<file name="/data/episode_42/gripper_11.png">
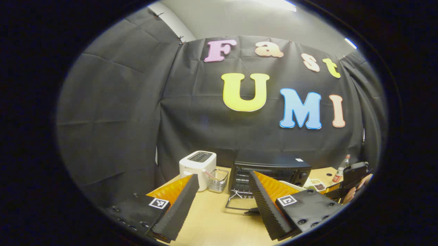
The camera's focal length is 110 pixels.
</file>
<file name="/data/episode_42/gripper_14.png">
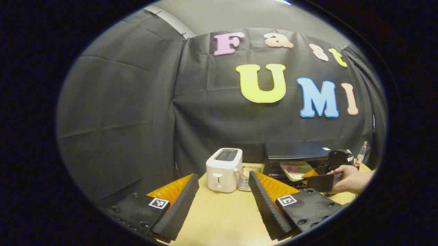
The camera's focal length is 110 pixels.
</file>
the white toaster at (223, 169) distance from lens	39.9 cm
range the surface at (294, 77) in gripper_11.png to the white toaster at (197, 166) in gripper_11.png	98.2 cm
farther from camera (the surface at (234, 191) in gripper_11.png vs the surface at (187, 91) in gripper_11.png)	the surface at (187, 91) in gripper_11.png
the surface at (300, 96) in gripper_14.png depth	60.4 cm
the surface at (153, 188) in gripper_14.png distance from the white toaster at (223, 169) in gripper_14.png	56.8 cm
